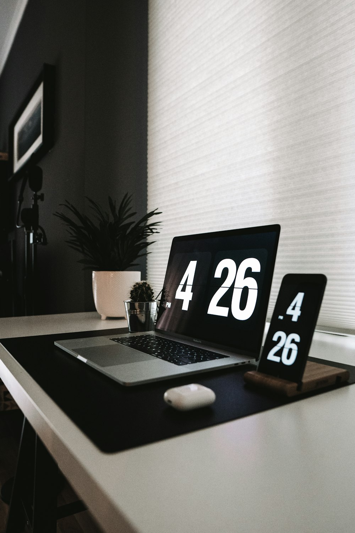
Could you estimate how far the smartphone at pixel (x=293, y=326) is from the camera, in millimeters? Approximately 627 mm.
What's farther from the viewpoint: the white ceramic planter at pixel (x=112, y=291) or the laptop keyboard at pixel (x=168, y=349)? The farther one is the white ceramic planter.
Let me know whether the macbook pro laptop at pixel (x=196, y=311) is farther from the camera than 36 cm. yes
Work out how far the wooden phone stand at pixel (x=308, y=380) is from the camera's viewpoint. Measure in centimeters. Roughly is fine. The wooden phone stand at pixel (x=308, y=380) sits about 60 cm away.
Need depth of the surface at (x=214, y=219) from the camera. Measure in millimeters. It's about 1337 mm away.
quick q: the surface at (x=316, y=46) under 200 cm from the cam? yes
